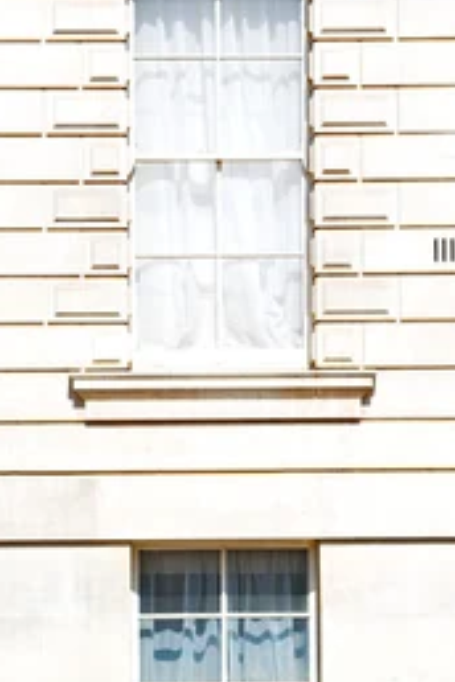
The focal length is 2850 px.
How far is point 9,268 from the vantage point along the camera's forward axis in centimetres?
2162

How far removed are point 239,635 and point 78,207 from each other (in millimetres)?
3512

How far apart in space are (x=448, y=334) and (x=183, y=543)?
2562mm

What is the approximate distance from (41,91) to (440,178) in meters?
3.12

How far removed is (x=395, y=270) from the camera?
71.2ft

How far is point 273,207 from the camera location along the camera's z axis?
72.8 ft

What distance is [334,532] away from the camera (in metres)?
21.4

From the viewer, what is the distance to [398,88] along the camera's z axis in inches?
861

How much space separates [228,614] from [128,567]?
0.94 metres

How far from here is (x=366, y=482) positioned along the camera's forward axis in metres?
21.5

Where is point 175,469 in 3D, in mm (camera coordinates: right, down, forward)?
(-390, 969, 21492)

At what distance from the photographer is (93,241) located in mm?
21651

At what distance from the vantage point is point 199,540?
21555 millimetres

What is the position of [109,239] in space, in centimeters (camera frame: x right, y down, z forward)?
(-89, -77, 2165)

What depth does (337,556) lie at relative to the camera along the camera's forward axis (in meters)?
21.4

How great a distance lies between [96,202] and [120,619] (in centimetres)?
318

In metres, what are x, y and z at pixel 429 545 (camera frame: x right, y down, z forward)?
(1.52, 1.54, 21.39)

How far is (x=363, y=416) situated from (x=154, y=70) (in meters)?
3.18
